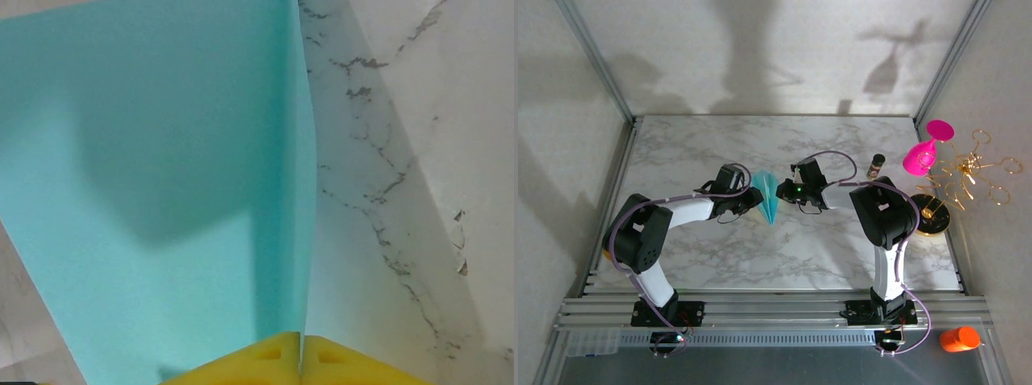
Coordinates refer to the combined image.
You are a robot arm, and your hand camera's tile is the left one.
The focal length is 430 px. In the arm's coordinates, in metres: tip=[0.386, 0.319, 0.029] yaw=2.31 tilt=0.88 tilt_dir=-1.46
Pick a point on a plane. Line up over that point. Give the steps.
Plane: at (147, 179)
Where the gripper would land: (341, 343)
Gap right in the picture ≈ -0.043 m
Gap up in the picture ≈ 0.040 m
Picture right, in the arm's axes = (cos(yaw), sin(yaw)) = (cos(2.31), sin(2.31)) = (-0.674, 0.739)
Picture up, in the arm's axes = (-sin(yaw), cos(yaw)) = (-0.739, -0.674)
Move = gap right × picture right + gap up × picture up = -0.043 × (-0.674, 0.739) + 0.040 × (-0.739, -0.674) = (-0.001, -0.059) m
Target = tip + move = (0.386, 0.319) + (-0.001, -0.059) = (0.385, 0.260) m
Length of the move = √((-0.001)² + (-0.059)²) = 0.059 m
Lined up before the move (within 0.02 m)? 0.059 ≥ 0.02, so no
